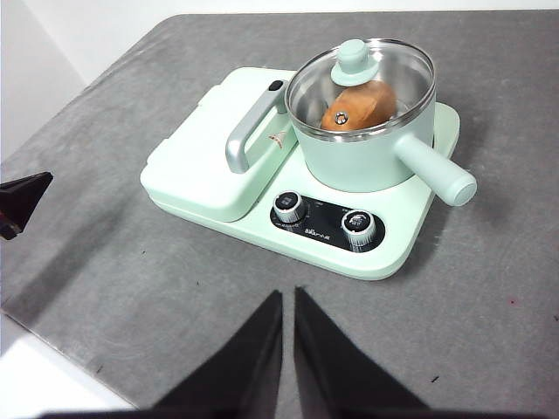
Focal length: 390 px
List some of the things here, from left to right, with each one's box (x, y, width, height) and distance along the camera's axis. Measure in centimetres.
- light green electric cooker: [141, 39, 336, 241], 46.5 cm
- glass pot lid: [285, 38, 150, 104], 42.2 cm
- light green pot: [285, 39, 192, 167], 39.2 cm
- brown sweet potato: [321, 80, 75, 51], 40.6 cm

